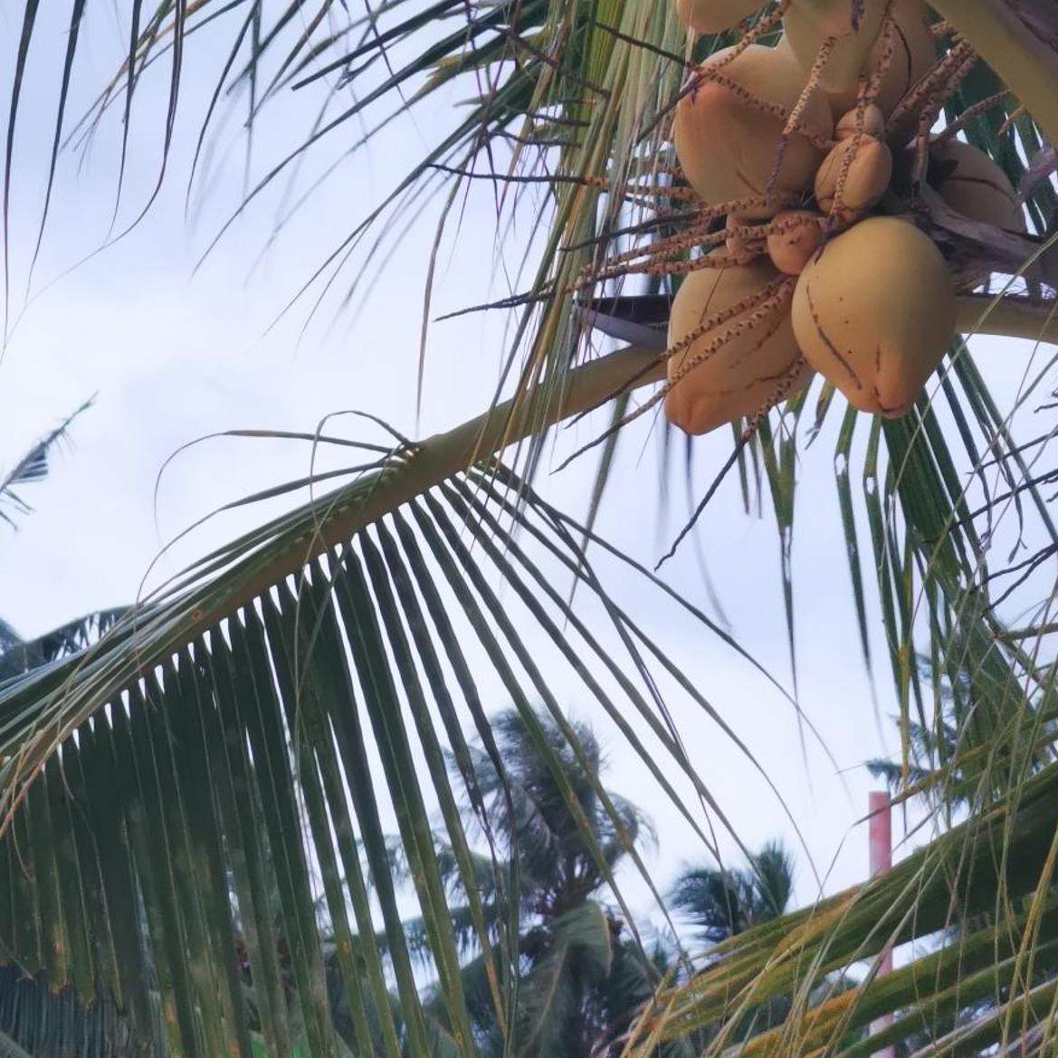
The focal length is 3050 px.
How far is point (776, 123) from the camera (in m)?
3.235
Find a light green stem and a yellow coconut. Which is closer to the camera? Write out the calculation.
Light green stem: at (315, 538), depth: about 394.2 cm
Yellow coconut: at (876, 313), depth: about 311.6 cm
Comparison: 311.6 < 394.2
Closer: yellow coconut
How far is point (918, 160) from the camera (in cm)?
324.9
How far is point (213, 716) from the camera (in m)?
4.158
